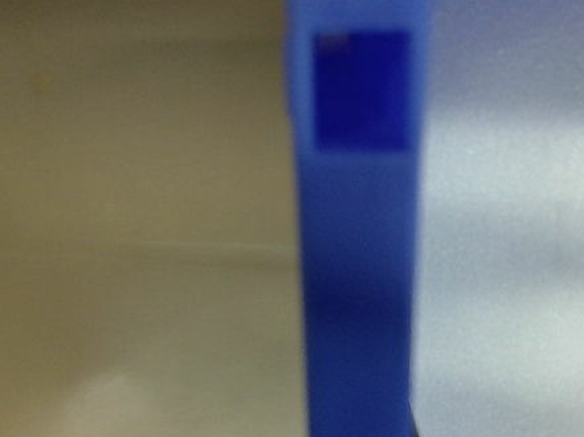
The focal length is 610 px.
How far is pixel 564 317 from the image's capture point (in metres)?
0.276

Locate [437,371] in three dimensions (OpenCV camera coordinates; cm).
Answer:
(7.0, 7.3, 28.9)

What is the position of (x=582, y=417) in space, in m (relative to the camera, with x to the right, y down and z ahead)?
(0.141, 0.097, 0.291)

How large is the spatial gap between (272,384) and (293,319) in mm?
38

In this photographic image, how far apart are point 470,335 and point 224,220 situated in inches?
5.01

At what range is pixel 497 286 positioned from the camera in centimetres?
27.5

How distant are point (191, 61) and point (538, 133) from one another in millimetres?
149

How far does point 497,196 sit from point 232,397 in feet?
0.540

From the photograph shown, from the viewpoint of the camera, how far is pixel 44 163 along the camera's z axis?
0.282m

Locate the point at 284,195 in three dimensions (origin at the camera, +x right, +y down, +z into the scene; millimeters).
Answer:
(-4, -11, 281)

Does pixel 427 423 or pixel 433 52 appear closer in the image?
pixel 433 52

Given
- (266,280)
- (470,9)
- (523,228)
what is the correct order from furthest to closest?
(266,280)
(523,228)
(470,9)

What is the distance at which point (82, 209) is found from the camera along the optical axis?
0.288 meters

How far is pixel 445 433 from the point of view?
29.8cm

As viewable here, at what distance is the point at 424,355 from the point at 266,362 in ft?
0.256

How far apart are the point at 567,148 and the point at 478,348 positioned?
0.326 feet

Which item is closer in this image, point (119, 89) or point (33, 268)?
point (119, 89)

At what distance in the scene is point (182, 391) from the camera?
31.3 centimetres

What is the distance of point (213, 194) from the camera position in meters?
0.283

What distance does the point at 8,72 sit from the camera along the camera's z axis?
0.270m

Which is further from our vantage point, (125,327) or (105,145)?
(125,327)

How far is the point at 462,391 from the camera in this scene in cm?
29.2

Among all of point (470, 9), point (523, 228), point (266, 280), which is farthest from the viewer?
point (266, 280)
